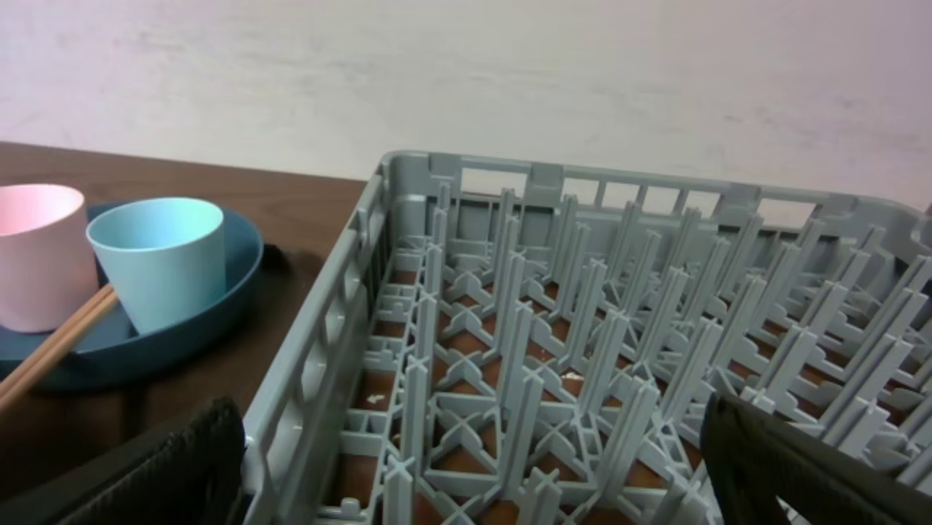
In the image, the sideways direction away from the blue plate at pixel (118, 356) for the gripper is right.
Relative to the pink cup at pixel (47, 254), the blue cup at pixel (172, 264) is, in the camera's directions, 3.3 inches right, 0.2 inches down and 0.3 inches back.
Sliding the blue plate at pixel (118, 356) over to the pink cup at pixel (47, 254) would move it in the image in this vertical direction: up.
